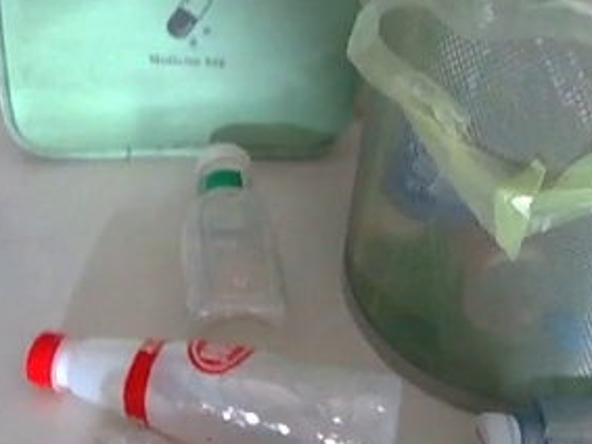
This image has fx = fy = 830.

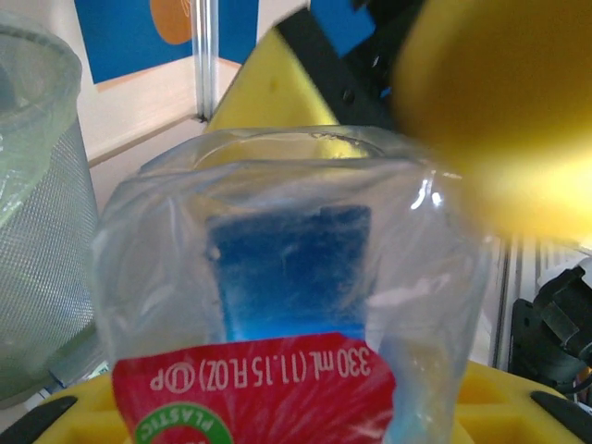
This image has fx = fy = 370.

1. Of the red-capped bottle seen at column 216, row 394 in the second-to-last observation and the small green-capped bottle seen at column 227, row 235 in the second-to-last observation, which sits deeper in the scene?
The small green-capped bottle
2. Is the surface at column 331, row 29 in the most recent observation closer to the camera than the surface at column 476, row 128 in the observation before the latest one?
Nope
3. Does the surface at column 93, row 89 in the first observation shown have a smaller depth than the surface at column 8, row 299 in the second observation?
Nope
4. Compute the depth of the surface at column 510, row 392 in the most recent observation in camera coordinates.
Approx. 63 mm
